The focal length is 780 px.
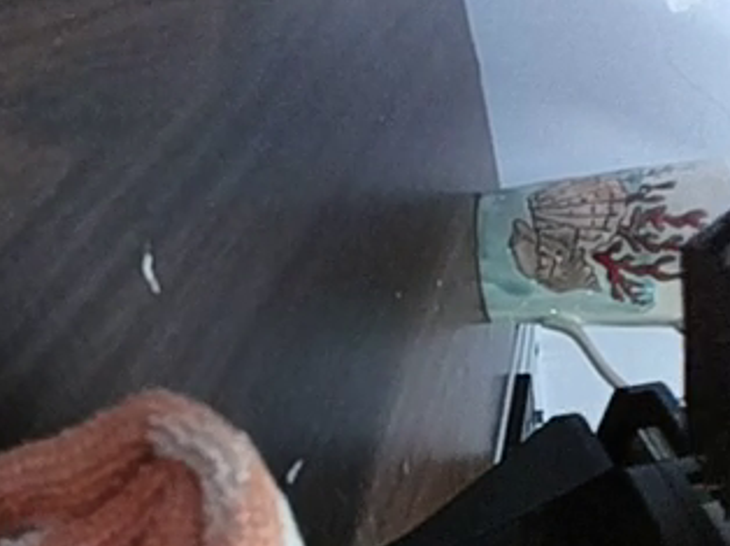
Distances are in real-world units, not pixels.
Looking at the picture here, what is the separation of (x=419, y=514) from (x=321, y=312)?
0.114m

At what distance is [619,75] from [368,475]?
15.58 inches

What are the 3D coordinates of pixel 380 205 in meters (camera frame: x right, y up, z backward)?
(0.005, 0.022, -0.252)

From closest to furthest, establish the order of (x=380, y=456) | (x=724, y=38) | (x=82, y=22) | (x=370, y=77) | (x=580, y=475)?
(x=82, y=22)
(x=580, y=475)
(x=380, y=456)
(x=370, y=77)
(x=724, y=38)

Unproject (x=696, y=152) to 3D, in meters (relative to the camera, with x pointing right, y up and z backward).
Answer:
(0.239, 0.090, -0.530)

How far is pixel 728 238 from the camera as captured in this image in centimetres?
11.2

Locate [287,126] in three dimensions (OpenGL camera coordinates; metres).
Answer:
(-0.018, 0.035, -0.184)

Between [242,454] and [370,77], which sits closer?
[242,454]

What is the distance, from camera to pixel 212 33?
15.3cm

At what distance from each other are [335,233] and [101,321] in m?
0.106

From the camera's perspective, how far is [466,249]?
385mm

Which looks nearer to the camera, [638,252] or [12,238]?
[12,238]

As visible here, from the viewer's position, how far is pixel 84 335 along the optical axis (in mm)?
107

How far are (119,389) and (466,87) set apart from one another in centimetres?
34.6

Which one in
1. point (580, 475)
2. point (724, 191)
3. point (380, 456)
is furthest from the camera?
point (724, 191)

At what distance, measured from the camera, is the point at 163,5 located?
0.136m

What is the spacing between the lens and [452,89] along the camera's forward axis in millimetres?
391

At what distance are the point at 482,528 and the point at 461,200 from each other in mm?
247

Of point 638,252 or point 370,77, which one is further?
point 638,252

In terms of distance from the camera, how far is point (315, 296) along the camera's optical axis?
19.2 cm

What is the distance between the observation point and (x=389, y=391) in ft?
0.808

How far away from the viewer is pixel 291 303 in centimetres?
17.8

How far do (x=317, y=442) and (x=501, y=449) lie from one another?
0.287 metres
